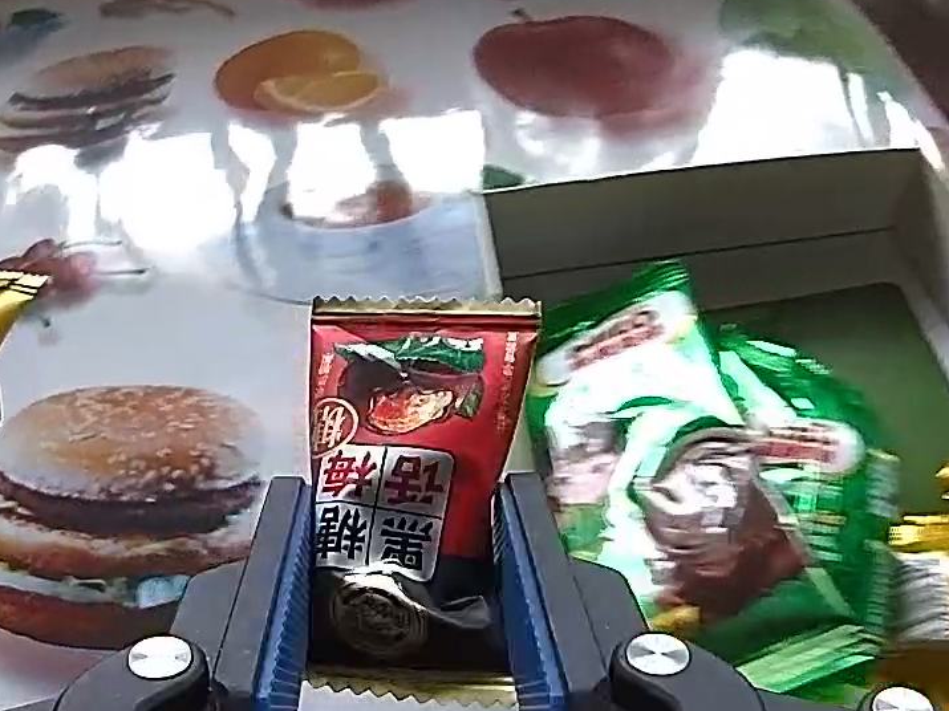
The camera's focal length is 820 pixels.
Operator: Between the red-and-black packet at [416, 390] and the box at [859, 258], which is further from where the shot was taken?
Robot: the box
Operator: narrower than 6.3 centimetres, the red-and-black packet at [416, 390]?
Robot: yes
